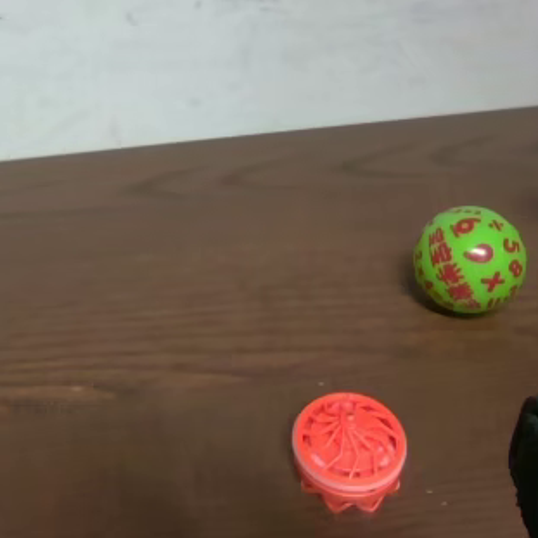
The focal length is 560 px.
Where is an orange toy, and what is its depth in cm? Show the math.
Position in the image: (348, 433)
Edge pixels: (294, 452), (405, 452)
Span in the image = 405 - 294 = 111 px
Physical span ≈ 5.0 cm
Distance = focal length * physical span / span in the image = 560 * 5.0 / 111 = 25.2 cm
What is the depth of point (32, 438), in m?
0.298
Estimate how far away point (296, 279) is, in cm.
40.0
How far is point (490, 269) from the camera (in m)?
0.317
